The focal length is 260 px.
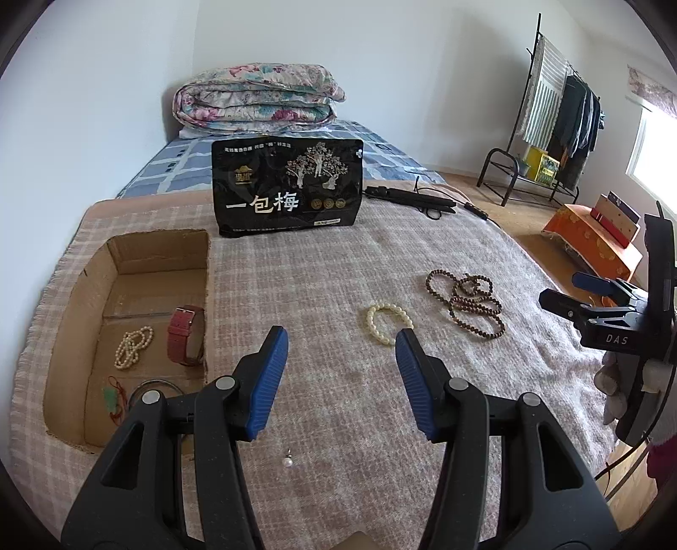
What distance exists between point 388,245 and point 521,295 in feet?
0.841

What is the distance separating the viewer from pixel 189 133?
0.859 m

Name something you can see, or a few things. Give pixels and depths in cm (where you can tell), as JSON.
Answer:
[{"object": "loose pearl earring", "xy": [289, 461], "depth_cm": 16.7}, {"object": "cardboard box", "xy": [157, 250], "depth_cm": 27.8}, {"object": "black snack bag", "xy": [288, 191], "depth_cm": 38.2}, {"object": "metal bangle", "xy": [157, 387]}, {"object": "pearl string", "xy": [133, 347]}, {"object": "red watch strap", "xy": [183, 337], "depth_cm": 18.6}]

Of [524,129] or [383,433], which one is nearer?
[383,433]

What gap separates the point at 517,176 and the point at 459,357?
194.4cm

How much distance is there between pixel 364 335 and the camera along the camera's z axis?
0.282 meters

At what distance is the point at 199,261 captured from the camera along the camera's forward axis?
12.05 inches

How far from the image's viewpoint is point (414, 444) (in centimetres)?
19.2

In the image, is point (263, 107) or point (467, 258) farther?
point (263, 107)

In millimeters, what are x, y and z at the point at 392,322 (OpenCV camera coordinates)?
(63, 66, 303)

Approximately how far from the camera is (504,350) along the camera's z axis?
0.285 m

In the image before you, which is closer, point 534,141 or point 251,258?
point 251,258

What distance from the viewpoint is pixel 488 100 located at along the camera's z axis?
1.574 meters

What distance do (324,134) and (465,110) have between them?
1.356 m

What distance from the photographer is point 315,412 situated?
20.8 centimetres

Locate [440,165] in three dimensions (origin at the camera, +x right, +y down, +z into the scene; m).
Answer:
(0.826, -0.833, 1.927)

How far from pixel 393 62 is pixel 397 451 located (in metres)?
1.876

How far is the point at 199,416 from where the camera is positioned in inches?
2.27
